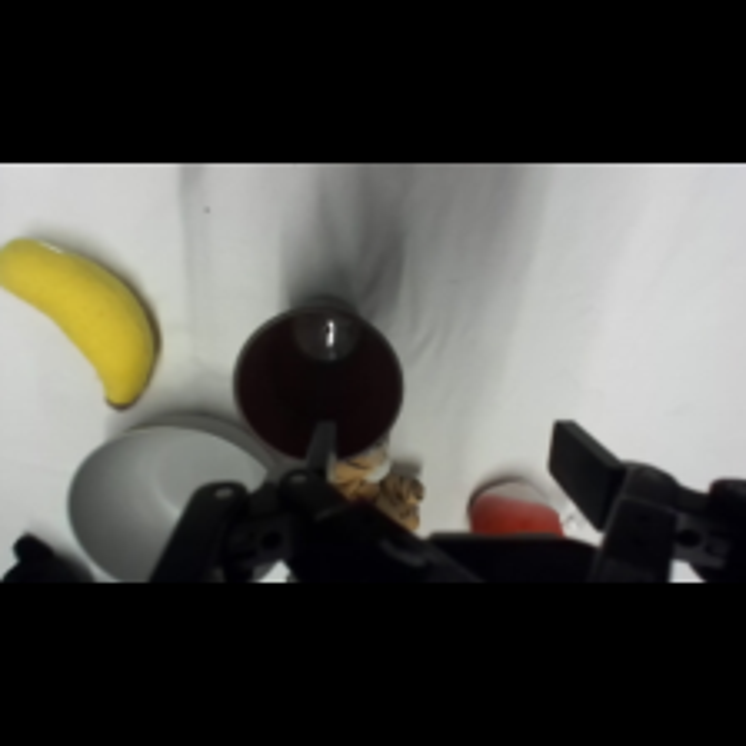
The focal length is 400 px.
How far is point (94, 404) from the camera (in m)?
0.353
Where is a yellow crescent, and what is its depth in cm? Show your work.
Location: (98, 321)
Opposite edges: (63, 329), (123, 276)
Apparent size = √((123 - 63)² + (329 - 276)²) = 80 px
True size ≈ 5.6 cm
Depth = focal length × true size / apparent size = 400 × 5.6 / 80 = 28.0 cm
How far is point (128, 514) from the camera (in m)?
0.365
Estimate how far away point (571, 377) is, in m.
0.370
